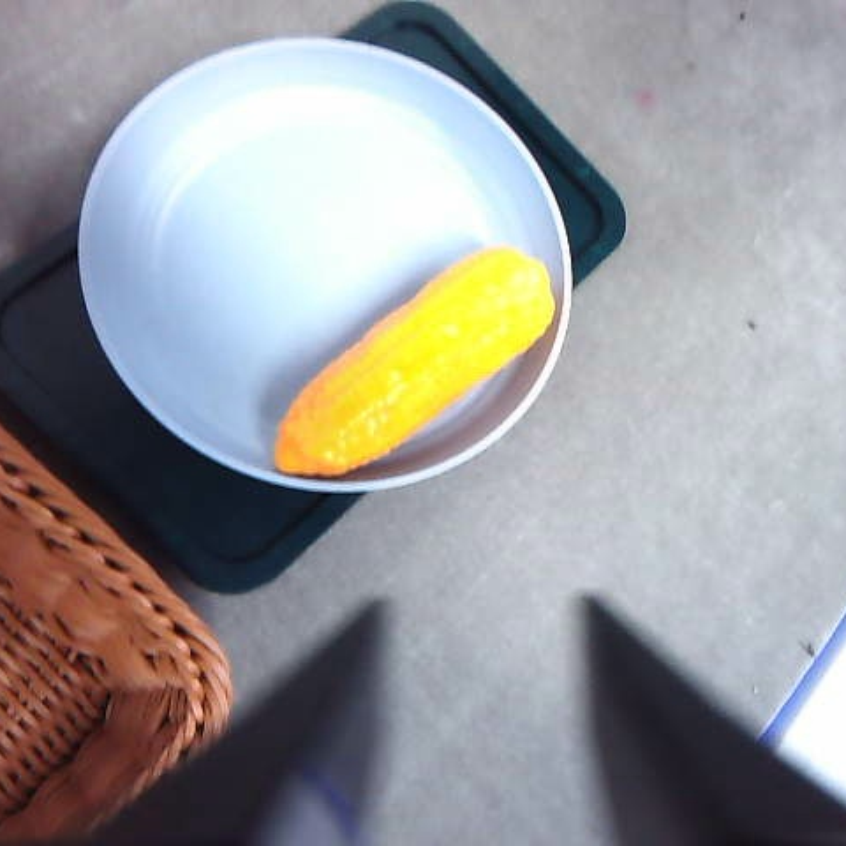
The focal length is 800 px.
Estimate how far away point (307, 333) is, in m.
0.353
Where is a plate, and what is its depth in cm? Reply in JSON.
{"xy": [228, 212], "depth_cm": 35.7}
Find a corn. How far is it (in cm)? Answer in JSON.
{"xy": [416, 362], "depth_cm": 31.7}
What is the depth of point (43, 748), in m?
0.289
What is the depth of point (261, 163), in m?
0.366
